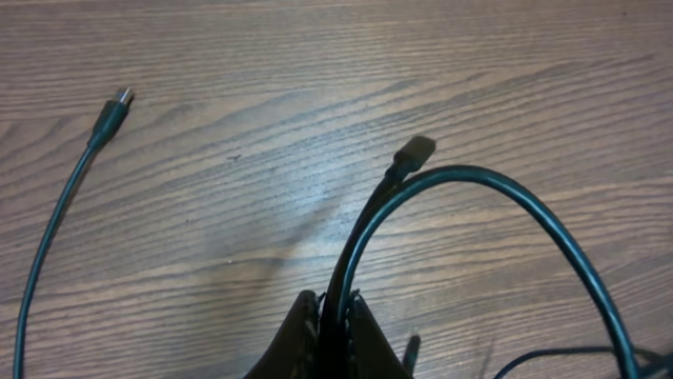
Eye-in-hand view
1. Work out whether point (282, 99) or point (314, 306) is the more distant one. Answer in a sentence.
Point (282, 99) is deeper.
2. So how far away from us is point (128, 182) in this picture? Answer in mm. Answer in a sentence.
Point (128, 182) sits about 248 mm away.
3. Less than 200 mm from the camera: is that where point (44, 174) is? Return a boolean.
False
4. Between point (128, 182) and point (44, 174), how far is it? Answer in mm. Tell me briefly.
Approximately 56 mm.
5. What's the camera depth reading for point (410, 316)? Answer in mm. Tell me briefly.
Around 269 mm.
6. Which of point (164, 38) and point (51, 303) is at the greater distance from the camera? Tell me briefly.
Point (164, 38).
